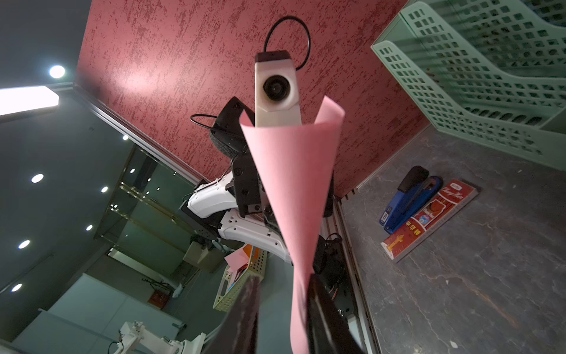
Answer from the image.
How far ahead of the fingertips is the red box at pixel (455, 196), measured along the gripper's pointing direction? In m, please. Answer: Looks like 0.261 meters.
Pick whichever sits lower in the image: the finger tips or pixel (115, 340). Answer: In the image, pixel (115, 340) appears lower than the finger tips.
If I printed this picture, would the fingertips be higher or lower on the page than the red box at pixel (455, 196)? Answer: In the picture, the fingertips appear lower than the red box at pixel (455, 196).
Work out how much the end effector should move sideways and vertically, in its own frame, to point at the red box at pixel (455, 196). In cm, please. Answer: The sideways and vertical offset from the gripper's axis to the red box at pixel (455, 196) is 33.4 centimeters to the right and 11.7 centimeters down.
